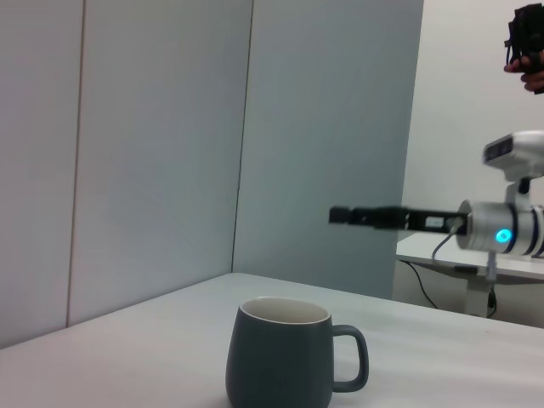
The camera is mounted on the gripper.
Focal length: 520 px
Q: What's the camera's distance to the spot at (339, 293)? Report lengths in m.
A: Close to 0.870 m.
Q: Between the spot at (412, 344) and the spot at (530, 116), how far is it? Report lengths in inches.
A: That's roughly 78.6 in.
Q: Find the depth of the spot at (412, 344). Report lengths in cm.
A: It's roughly 64.3 cm from the lens.
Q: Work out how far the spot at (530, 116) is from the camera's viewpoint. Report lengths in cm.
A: The depth is 229.0 cm.
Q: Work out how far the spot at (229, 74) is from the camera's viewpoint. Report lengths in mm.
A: The depth is 862 mm.
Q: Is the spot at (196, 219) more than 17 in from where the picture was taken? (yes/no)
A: Yes.
